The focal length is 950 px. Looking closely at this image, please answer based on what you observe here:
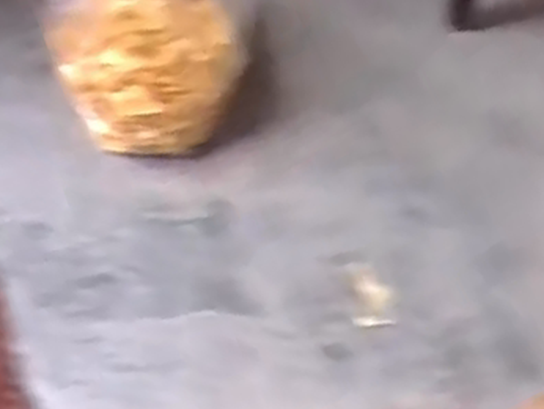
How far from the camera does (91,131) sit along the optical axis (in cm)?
90.2

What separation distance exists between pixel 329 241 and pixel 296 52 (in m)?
0.224

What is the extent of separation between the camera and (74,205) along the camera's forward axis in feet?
2.903

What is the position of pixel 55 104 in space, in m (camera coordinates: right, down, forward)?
(-0.211, -0.097, 0.911)

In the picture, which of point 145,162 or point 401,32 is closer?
point 145,162

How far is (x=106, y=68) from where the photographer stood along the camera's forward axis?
90.9 centimetres

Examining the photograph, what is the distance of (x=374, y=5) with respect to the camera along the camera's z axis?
3.512 ft

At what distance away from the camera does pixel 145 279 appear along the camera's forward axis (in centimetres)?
86.2

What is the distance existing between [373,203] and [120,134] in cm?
24.9

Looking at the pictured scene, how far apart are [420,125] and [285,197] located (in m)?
0.143

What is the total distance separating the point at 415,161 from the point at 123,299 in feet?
0.983

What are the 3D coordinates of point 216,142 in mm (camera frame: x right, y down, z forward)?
(-55, -61, 928)

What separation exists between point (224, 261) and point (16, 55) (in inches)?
12.49

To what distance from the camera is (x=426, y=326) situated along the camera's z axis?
84.5cm

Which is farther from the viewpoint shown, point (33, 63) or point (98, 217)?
point (33, 63)

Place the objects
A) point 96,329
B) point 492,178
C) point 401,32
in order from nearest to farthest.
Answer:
1. point 96,329
2. point 492,178
3. point 401,32

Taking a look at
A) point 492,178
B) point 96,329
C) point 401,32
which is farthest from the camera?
point 401,32

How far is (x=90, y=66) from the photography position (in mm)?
894

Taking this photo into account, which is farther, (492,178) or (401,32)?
(401,32)

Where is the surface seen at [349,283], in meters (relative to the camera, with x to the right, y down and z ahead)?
(0.069, 0.071, 0.869)

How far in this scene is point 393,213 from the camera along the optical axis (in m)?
0.904

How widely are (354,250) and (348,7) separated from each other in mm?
307

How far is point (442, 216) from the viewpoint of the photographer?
905mm
